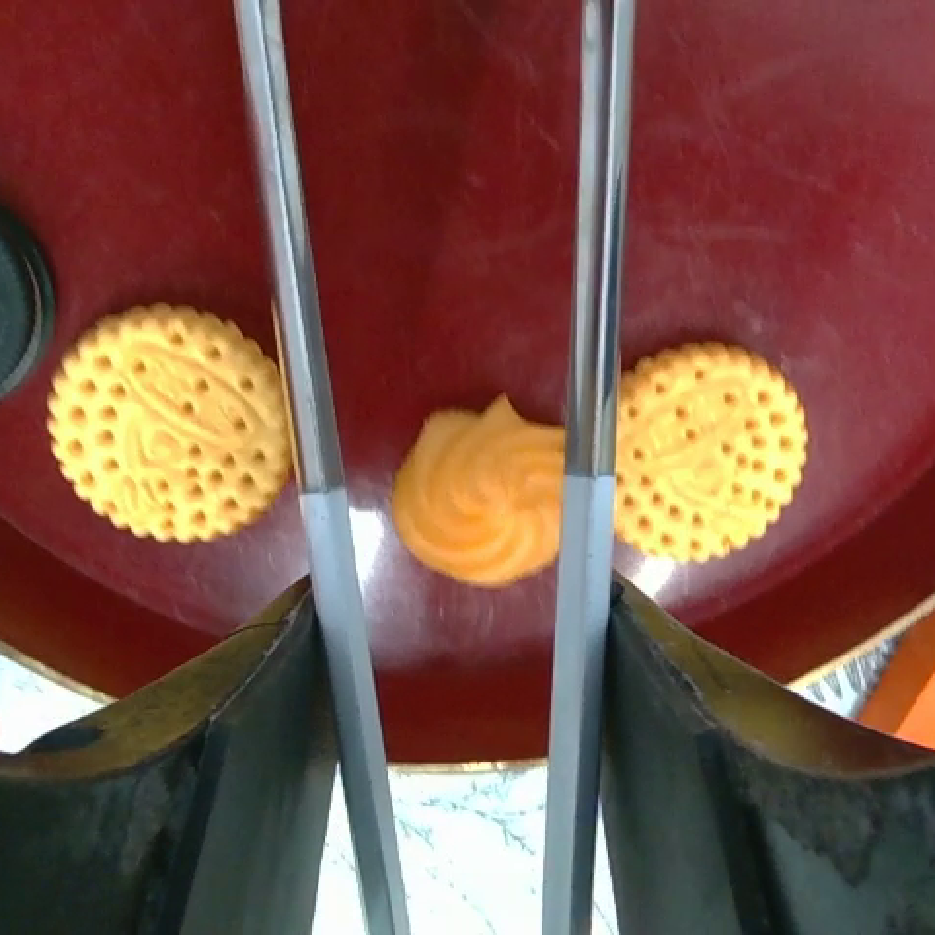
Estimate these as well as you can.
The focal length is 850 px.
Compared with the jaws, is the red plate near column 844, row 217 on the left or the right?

Right

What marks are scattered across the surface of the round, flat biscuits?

Small round holes

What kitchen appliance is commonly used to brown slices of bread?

A toaster

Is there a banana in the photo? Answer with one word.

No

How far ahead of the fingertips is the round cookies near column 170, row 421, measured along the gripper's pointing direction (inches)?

1.3 in

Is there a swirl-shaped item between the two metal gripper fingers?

Yes, an orange swirl-shaped item sits between them.

